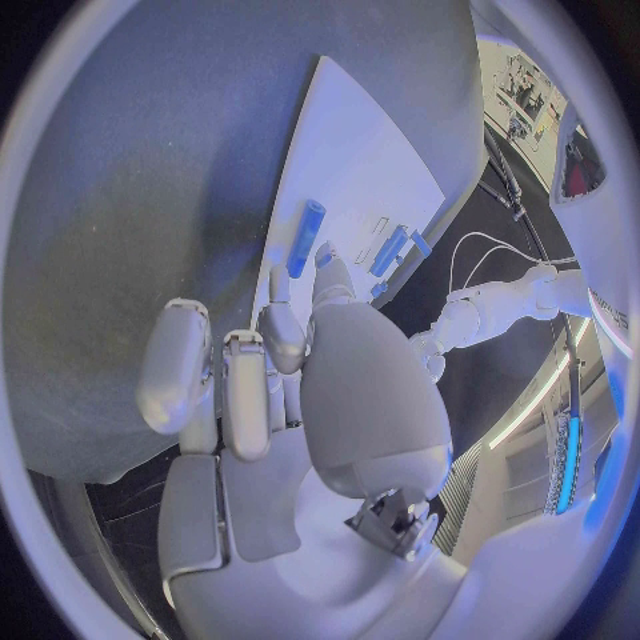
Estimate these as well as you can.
[request] What's the camera's distance to pixel (468,382) in centimeters? Number only.
[reply] 74.3
[request] Say the depth of pixel (471,262). Use centimeters. Number only.
[reply] 56.3
[request] Which of these is closer to the viewer: pixel (435,190) or pixel (282,206)?
[reply] pixel (282,206)
[request] What distance separates pixel (370,171) from the camera in centimeters? Number only.
[reply] 12.0
[request] More than 200 cm between the camera and pixel (460,418)? (yes/no)
[reply] No.
[request] Pixel (275,152) — depth in centimeters? Number only.
[reply] 7.7
[request] Estimate how far pixel (435,190) lies from pixel (275,152) in the physical scene. Use centimeters. Number only.
[reply] 28.6
